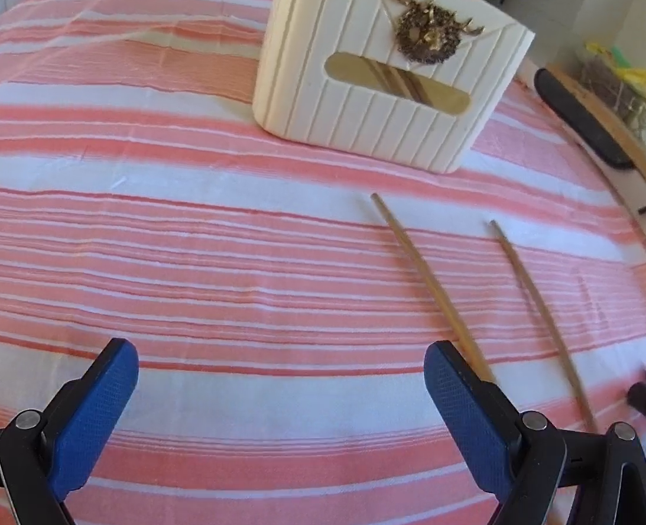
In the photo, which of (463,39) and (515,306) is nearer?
(463,39)

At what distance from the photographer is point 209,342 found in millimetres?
132

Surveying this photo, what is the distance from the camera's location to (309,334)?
5.82 inches

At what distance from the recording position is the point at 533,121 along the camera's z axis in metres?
0.430

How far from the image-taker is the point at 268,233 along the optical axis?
172 millimetres

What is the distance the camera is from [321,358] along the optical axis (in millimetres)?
143

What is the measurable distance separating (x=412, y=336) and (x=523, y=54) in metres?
0.186

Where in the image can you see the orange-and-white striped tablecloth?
(105, 217)

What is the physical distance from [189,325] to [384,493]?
100 mm

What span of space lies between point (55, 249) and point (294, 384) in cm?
11.8

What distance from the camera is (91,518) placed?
0.259 ft

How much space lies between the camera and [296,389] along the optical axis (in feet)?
0.434

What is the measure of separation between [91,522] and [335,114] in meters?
0.234

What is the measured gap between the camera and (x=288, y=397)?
0.129 metres

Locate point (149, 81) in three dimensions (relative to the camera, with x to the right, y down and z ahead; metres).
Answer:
(-0.123, -0.131, 0.219)

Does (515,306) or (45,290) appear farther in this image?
(515,306)

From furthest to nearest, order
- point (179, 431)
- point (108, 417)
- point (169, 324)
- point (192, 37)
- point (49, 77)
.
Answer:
point (192, 37) → point (49, 77) → point (169, 324) → point (179, 431) → point (108, 417)

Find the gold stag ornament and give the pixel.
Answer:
[428, 33]

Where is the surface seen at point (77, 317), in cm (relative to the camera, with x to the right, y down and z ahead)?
(-9.4, 2.3, 11.7)
